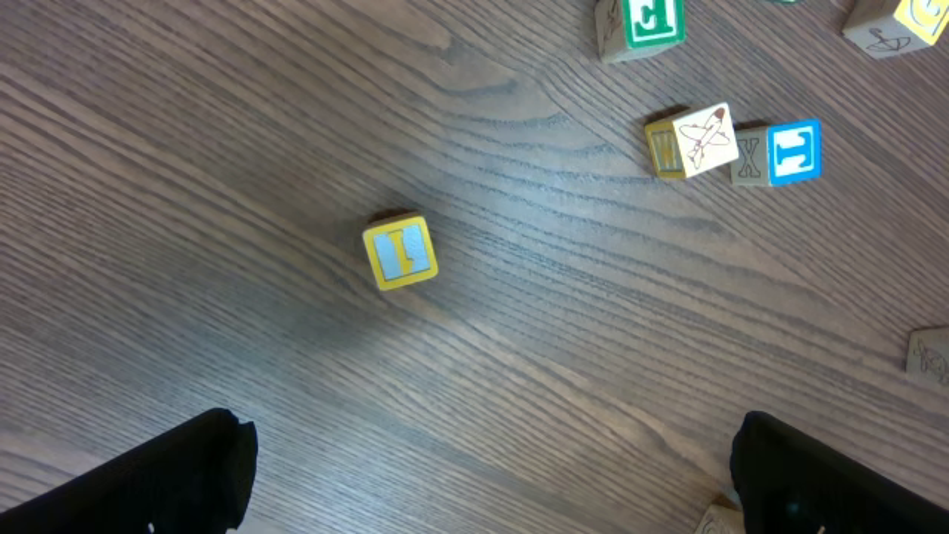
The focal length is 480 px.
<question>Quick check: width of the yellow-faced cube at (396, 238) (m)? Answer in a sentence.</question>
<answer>The width of the yellow-faced cube at (396, 238) is 0.030 m.</answer>
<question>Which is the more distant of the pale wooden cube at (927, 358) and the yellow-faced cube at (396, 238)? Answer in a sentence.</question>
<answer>Of the pale wooden cube at (927, 358) and the yellow-faced cube at (396, 238), the more remote from the camera is the pale wooden cube.</answer>
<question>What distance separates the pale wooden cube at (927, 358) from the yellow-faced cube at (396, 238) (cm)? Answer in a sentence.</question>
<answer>The pale wooden cube at (927, 358) and the yellow-faced cube at (396, 238) are 34.0 cm apart.</answer>
